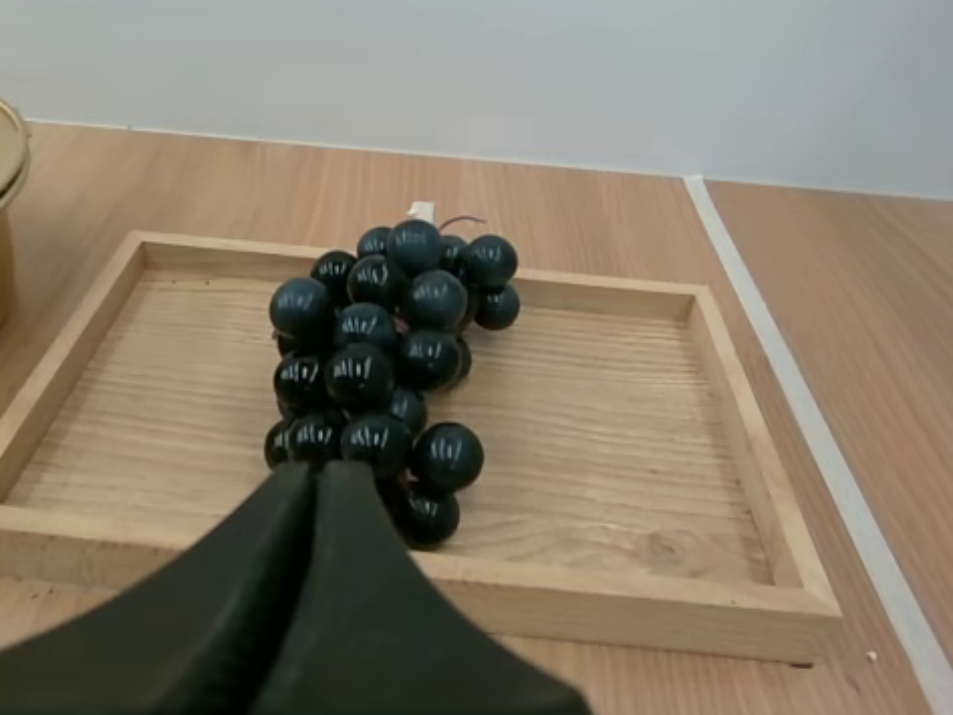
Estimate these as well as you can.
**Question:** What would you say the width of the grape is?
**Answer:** 2.1 cm

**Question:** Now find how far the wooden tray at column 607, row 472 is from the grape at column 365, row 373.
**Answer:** 10.1 cm

